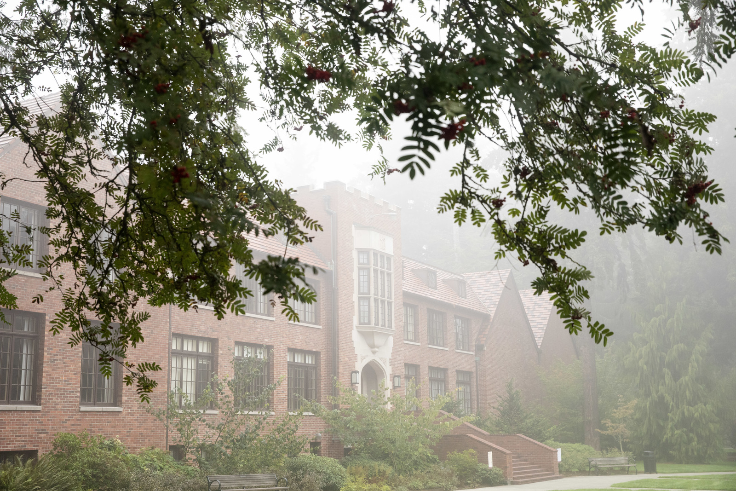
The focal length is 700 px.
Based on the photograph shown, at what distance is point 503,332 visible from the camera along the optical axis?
107 ft

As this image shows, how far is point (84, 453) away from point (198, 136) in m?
12.5

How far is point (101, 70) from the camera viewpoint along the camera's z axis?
312 centimetres

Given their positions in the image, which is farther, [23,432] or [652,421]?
[652,421]

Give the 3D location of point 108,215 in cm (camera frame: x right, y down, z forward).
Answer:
(-603, -71, 1636)

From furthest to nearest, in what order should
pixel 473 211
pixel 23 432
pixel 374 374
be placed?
pixel 374 374 → pixel 23 432 → pixel 473 211

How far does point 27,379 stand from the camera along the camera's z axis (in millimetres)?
14820

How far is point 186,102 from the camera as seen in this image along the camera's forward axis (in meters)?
3.05

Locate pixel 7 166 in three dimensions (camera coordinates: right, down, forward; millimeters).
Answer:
(-7822, -1715, 15250)

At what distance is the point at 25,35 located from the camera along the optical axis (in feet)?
17.0

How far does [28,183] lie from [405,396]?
11.5m

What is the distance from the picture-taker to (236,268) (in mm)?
21047

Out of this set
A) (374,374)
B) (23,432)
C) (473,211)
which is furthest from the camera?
(374,374)

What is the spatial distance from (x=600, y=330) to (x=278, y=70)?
246 cm

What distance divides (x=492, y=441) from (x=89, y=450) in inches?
583

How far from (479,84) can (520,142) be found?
1044 millimetres

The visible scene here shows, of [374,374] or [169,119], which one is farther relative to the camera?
[374,374]

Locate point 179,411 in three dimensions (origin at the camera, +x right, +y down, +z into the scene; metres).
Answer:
(-5.02, 4.40, 18.70)

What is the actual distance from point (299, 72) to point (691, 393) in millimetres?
30991

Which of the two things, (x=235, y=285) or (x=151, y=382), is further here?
(x=151, y=382)

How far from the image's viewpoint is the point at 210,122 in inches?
128

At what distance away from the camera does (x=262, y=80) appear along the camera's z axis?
3.87 metres

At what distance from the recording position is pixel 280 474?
16.5 metres
